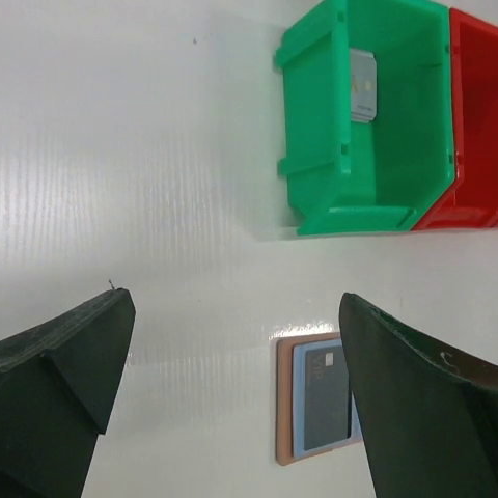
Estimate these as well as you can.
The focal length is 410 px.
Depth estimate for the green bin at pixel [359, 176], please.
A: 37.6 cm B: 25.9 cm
A
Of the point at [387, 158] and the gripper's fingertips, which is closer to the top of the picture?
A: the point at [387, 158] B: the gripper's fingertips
A
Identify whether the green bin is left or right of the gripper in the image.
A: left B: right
B
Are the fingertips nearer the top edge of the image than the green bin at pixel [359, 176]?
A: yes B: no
B
